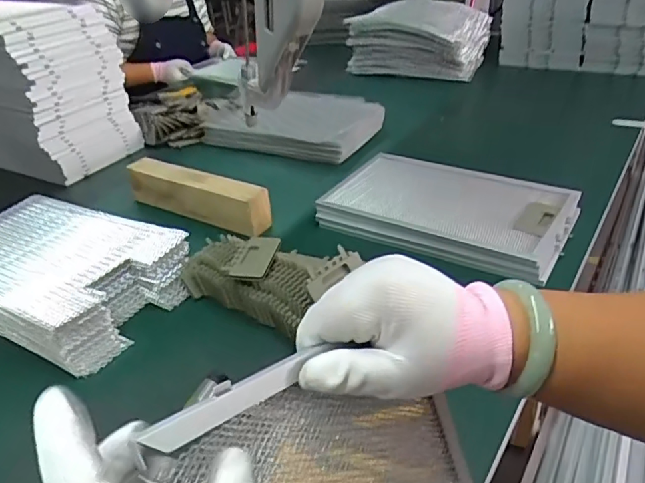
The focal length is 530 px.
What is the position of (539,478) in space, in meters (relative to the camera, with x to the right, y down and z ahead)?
(0.237, 0.260, 0.563)

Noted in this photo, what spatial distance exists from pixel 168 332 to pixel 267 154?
1.618ft

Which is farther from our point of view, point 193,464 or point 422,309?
point 422,309

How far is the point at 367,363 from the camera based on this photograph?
0.276 m

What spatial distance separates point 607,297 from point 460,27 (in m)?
1.095

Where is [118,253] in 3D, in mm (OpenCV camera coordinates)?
(-257, 16, 665)

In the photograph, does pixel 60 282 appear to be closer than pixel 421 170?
Yes

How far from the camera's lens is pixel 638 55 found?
1282 mm

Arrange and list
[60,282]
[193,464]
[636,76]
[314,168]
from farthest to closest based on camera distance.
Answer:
1. [636,76]
2. [314,168]
3. [60,282]
4. [193,464]

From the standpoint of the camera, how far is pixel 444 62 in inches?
52.93

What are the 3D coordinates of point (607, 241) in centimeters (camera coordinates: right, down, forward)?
(50.9, 0.1, 95.0)

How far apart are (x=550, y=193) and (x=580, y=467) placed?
0.398 m

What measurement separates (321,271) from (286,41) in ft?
0.906

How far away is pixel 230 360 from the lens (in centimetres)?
68.2

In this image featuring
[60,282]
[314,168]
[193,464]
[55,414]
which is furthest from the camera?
[314,168]

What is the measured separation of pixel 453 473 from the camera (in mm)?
360

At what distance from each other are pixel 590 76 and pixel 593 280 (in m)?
0.664

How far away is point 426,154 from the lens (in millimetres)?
1517

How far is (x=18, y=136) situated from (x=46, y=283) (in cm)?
50.7

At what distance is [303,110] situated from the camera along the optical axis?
42.88 inches

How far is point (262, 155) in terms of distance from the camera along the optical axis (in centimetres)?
106.3

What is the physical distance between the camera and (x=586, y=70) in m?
1.355

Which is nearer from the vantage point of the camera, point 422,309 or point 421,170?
point 422,309
